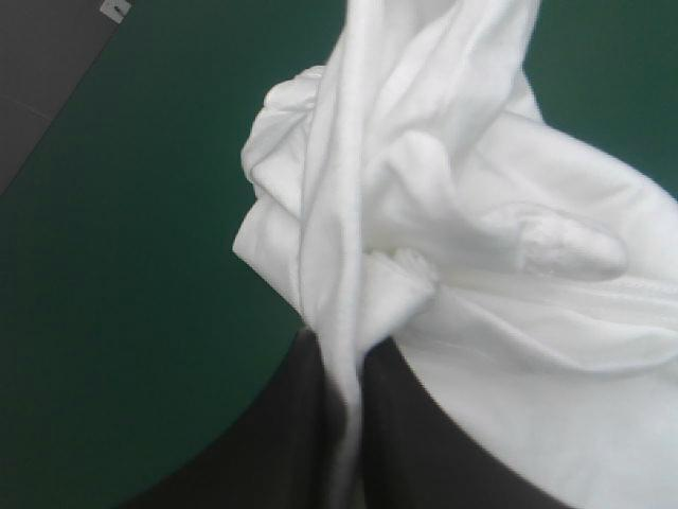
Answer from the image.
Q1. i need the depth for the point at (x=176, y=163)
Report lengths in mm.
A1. About 450 mm.

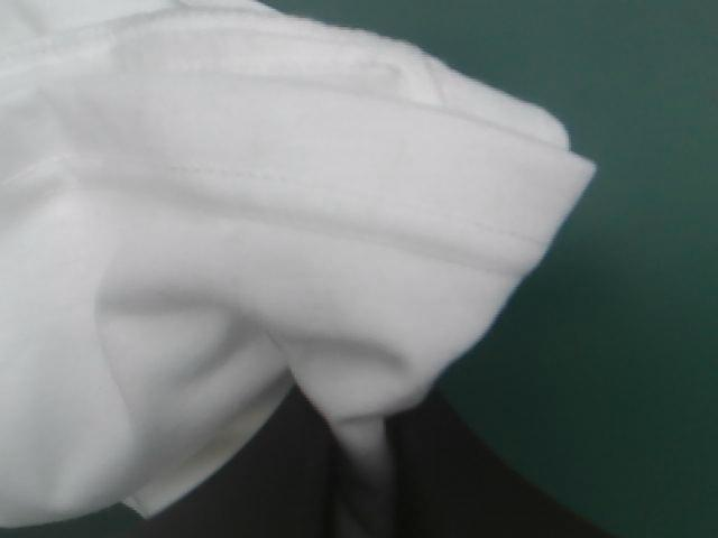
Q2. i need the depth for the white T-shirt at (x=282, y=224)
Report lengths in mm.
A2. About 78 mm.

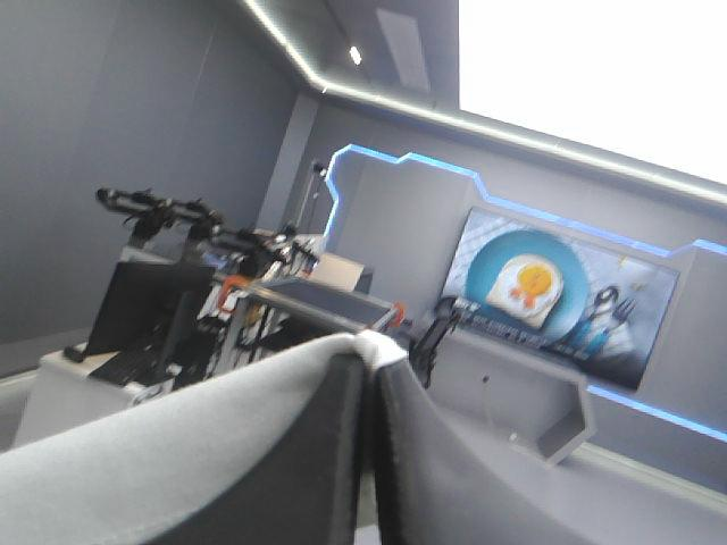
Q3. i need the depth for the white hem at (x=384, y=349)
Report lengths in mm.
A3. About 118 mm.

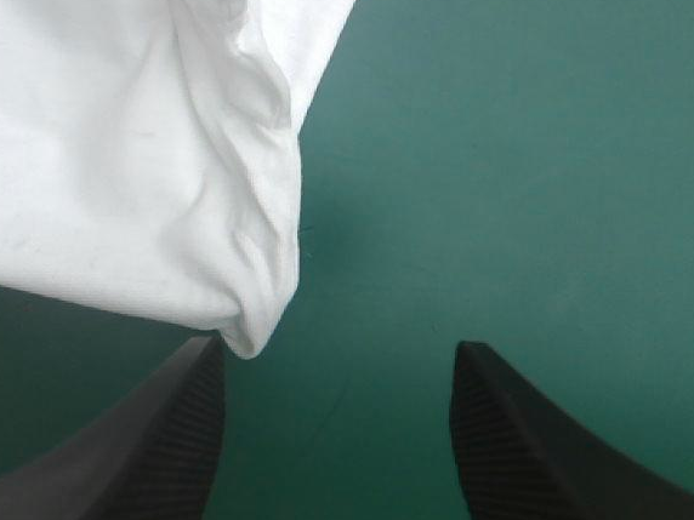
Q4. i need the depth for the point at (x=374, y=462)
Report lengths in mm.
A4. About 243 mm.

